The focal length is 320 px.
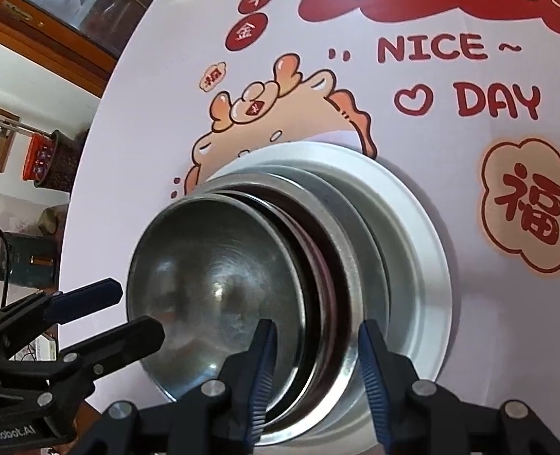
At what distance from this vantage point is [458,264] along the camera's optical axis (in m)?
0.17

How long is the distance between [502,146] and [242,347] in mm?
204

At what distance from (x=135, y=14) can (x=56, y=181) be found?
2.461 ft

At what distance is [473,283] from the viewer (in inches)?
6.41

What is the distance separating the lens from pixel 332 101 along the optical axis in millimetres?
236

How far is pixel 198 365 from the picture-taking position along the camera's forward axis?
0.15 m

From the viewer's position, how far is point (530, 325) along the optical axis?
139mm

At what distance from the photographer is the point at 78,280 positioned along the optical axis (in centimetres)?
36.9

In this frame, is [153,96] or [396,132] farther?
[153,96]

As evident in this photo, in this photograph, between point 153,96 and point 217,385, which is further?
point 153,96

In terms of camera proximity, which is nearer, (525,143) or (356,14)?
(525,143)

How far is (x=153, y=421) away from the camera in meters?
0.07

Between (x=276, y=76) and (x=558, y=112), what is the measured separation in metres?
0.24

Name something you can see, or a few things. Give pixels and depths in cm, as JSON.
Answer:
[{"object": "white plate", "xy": [419, 222], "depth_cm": 16.9}]

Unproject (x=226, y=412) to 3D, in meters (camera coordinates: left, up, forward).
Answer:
(0.015, -0.048, 0.072)

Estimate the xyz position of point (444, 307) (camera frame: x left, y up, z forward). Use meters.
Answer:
(-0.090, -0.044, 0.152)

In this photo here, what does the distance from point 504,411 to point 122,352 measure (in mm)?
144

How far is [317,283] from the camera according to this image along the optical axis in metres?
0.12
